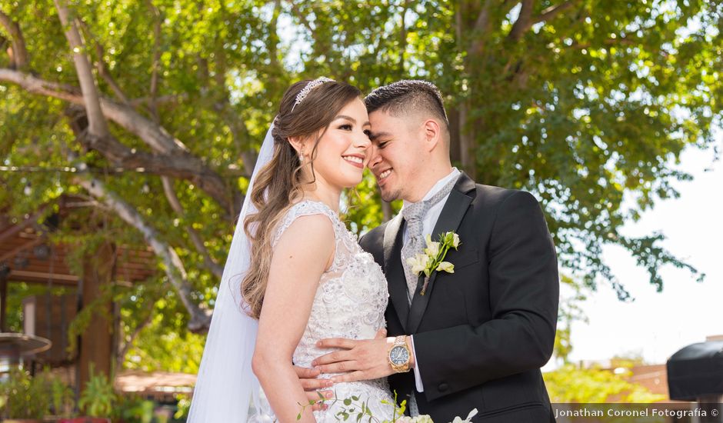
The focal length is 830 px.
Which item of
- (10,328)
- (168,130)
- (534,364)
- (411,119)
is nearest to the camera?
(534,364)

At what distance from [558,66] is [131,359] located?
21073 mm

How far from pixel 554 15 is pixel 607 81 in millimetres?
1192

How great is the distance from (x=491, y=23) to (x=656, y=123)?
202cm

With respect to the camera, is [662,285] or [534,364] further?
[662,285]

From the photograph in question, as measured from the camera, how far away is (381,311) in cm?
325

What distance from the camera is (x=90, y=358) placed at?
14.8 meters

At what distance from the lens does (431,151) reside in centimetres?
358

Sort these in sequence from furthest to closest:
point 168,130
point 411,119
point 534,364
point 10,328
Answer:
point 10,328 → point 168,130 → point 411,119 → point 534,364

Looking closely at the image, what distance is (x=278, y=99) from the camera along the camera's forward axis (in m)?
9.45

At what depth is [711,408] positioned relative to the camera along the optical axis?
3.00 metres

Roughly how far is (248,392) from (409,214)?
3.27 ft

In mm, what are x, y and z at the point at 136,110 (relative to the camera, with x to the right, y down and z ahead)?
(-3336, -1500, 12297)

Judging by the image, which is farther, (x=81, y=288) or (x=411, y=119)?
(x=81, y=288)

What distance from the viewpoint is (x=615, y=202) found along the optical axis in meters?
8.02

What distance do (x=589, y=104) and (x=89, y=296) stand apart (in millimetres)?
10315

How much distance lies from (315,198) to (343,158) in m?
0.19

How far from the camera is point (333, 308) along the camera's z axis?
3.11m

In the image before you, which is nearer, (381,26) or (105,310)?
(381,26)

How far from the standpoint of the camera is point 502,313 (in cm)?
297

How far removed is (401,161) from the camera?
3549 millimetres

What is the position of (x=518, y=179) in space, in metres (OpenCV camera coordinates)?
(1.52, -0.31, 8.03)

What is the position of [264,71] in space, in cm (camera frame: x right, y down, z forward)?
(-110, -159, 941)
